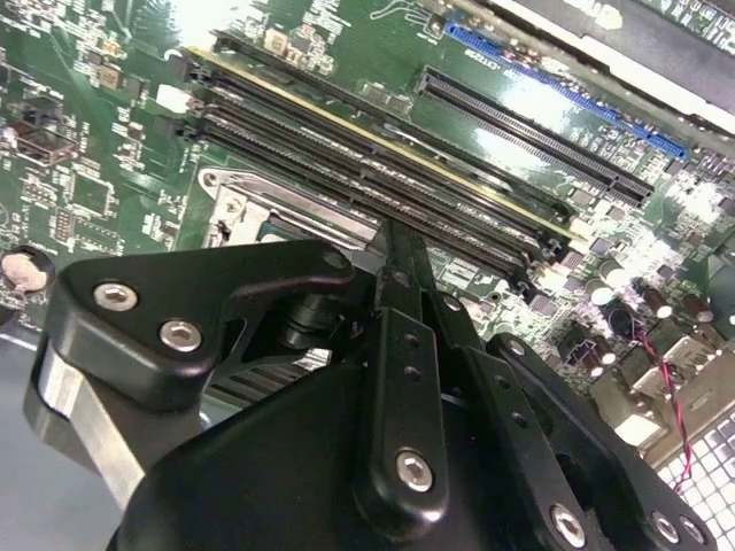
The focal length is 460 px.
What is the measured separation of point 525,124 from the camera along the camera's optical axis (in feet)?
0.51

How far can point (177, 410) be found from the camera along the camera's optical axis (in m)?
0.07

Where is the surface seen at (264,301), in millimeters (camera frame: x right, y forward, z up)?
(-21, 94, -6)

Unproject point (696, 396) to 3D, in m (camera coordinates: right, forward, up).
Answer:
(0.134, 0.182, -0.050)

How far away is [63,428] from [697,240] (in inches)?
8.27

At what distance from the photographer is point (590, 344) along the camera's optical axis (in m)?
0.19

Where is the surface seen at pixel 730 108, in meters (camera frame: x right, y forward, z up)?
(0.072, 0.089, 0.033)

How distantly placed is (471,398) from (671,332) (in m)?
0.14

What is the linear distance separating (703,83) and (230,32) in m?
0.14

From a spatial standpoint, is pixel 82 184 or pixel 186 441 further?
pixel 82 184

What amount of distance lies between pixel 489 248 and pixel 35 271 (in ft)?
0.66

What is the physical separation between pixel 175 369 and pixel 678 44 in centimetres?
10.6

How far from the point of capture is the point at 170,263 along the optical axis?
83 millimetres

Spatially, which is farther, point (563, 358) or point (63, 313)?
point (563, 358)

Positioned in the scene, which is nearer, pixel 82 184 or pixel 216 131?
pixel 216 131

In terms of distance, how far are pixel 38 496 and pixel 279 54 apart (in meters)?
0.32

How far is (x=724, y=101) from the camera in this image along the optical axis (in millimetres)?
89

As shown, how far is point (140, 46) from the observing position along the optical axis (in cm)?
16.1

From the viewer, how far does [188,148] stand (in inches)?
6.98

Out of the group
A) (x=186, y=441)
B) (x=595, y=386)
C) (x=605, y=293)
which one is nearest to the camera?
(x=186, y=441)

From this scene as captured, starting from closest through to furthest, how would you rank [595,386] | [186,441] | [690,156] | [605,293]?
[186,441]
[690,156]
[605,293]
[595,386]

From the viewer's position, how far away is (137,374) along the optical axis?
66mm

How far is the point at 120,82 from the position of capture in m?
0.17
